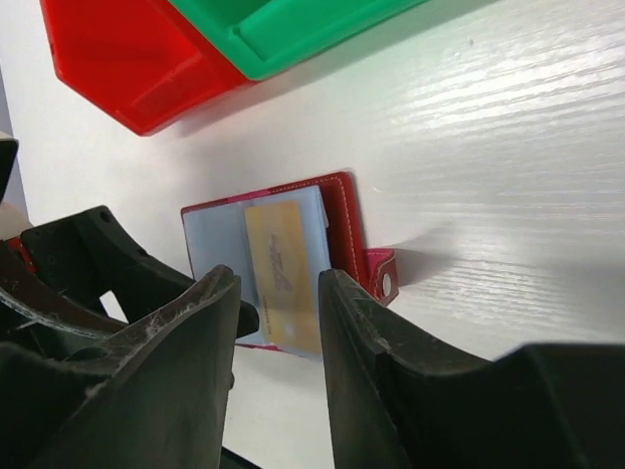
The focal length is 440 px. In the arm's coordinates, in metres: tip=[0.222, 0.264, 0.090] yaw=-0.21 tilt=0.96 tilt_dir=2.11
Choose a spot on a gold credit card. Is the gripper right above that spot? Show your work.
Gold credit card: at (273, 220)
Going straight down, the gripper lands at: (401, 235)
Offset right in the picture ~ -0.076 m
Offset up in the picture ~ -0.003 m
Picture right, in the arm's axes = (cos(yaw), sin(yaw)) = (cos(-0.21), sin(-0.21)) = (0.978, -0.208)
Picture up, in the arm's axes = (-sin(yaw), cos(yaw)) = (0.208, 0.978)
Move = offset right * picture right + offset up * picture up = -0.076 * (0.978, -0.208) + (-0.003) * (0.208, 0.978) = (-0.075, 0.013) m
Goal = tip + move = (0.222, 0.264) + (-0.075, 0.013) = (0.147, 0.277) m
Length of the move = sqrt((-0.075)**2 + 0.013**2) = 0.076 m
Lined up (within 0.02 m)? 0.076 >= 0.02, so no
